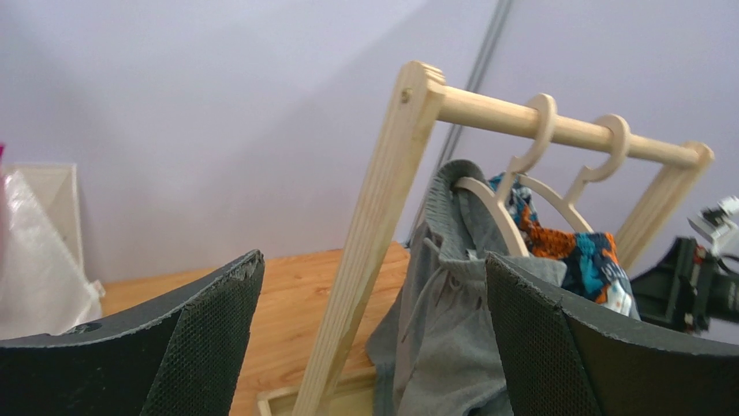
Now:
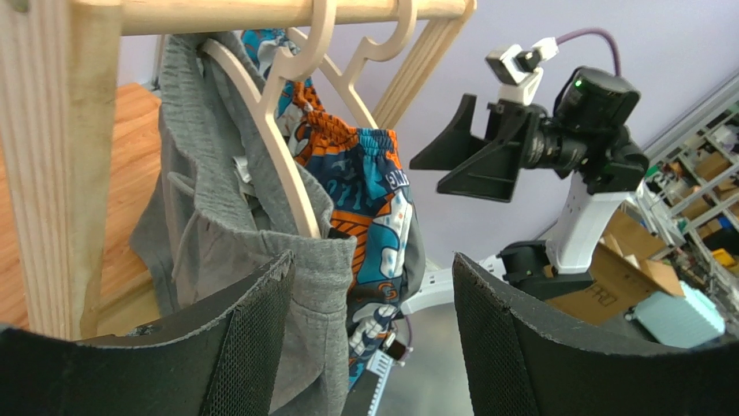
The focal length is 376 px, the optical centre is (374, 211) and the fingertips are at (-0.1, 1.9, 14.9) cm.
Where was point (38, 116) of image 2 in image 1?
[392, 151]
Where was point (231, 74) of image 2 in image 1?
[474, 189]
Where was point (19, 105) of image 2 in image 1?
[384, 150]
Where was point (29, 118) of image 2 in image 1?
[386, 155]
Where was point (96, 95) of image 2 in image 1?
[421, 137]
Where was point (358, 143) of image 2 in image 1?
[575, 245]
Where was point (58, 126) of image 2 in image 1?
[400, 153]
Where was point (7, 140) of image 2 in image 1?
[369, 174]
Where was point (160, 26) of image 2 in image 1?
[453, 115]
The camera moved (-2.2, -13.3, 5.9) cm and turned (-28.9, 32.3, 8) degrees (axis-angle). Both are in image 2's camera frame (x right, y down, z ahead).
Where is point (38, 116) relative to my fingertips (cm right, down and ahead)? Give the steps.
Match in image 1: (392, 151)
Lens distortion: small
Without the rotation = (392, 151) rotated by (28.9, -32.3, -8) degrees = (93, -108)
Shift in y = -108 - 116 = -224 px
Pixels from centre = -108 - 211 = -319 px
Depth = (focal length * move down - pixels from centre * move ahead) / shift = (376 * (-13.3) - (-319) * 5.9) / (-224) = (-5000.8 - (-1882.1)) / (-224) = -3118.7 / (-224) = 13.9 cm
Right of the camera ≈ -12.6 cm
Down from the camera ≈ -3.6 cm
From the fingertips = (right, down, depth) - fingertips = (-12.6, -3.6, 13.9) - (-0.1, 1.9, 14.9) = (-12.5, -5.5, -1.0) cm
Between the fingers? no
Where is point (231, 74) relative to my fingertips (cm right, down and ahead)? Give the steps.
Match in image 1: (474, 189)
Lens distortion: small
Without the rotation = (474, 189) rotated by (28.9, -32.3, -8) degrees = (228, -35)
Shift in y = -35 - 74 = -109 px
Pixels from centre = -35 - 211 = -246 px
Depth = (focal length * move down - pixels from centre * move ahead) / shift = (376 * (-13.3) - (-246) * 5.9) / (-109) = (-5000.8 - (-1451.4)) / (-109) = -3549.4 / (-109) = 32.6 cm
Right of the camera ≈ -12.5 cm
Down from the camera ≈ -12.0 cm
From the fingertips = (right, down, depth) - fingertips = (-12.5, -12.0, 32.6) - (-0.1, 1.9, 14.9) = (-12.4, -13.9, 17.7) cm
Between the fingers? no
